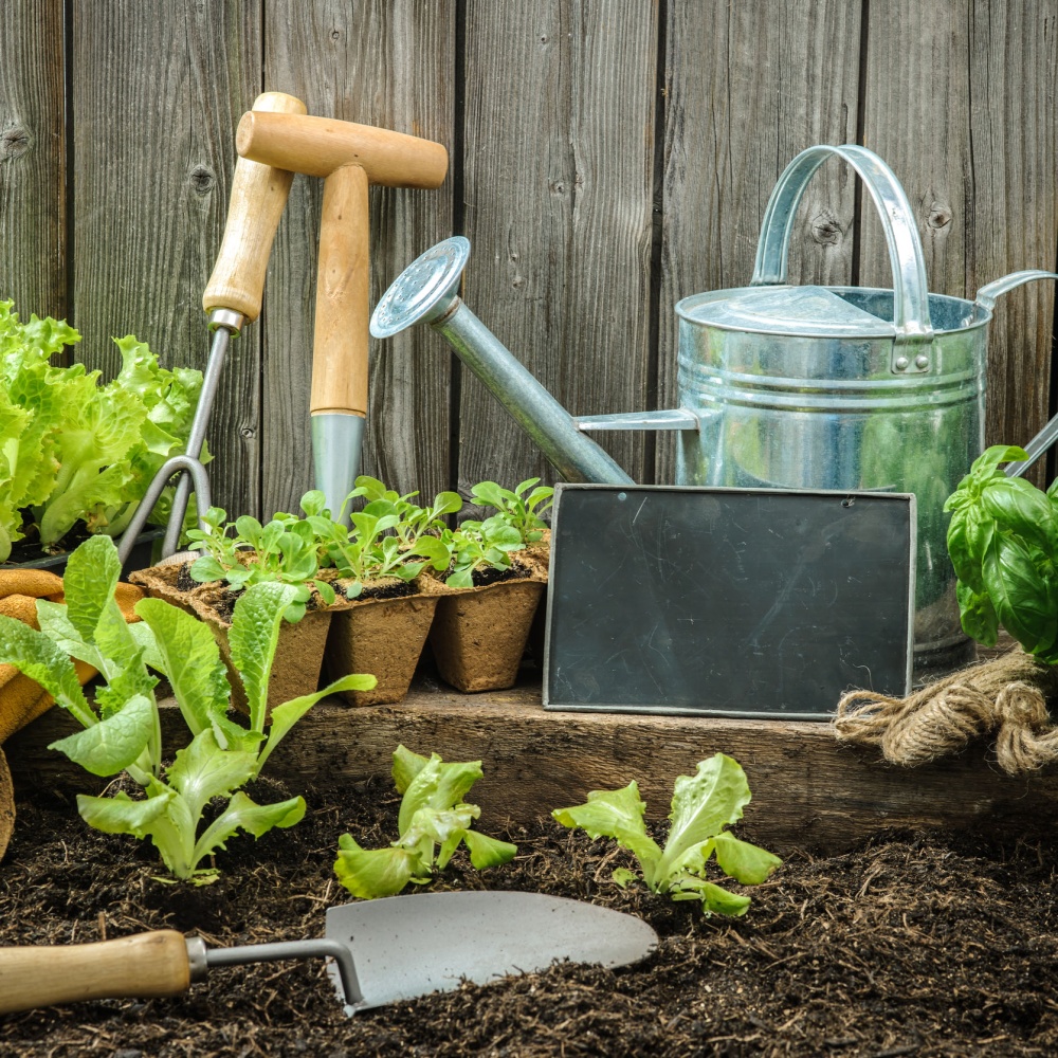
How long is the grey metal shaft near <202, 417>, measured along its longest visible side (m)? Answer: About 0.146 metres
Next: overall length of the metal frame of chalkboard near <692, 489>. (Unit: m) Answer: About 0.197 metres
Estimate the camera's range to the row of peat pots near <385, 630>. (Unit: m) Answer: About 0.929 metres
Distance from the blank chalkboard sign near <728, 599> to the metal frame of chalkboard near <692, 489> (m)? Answer: About 0.061 metres
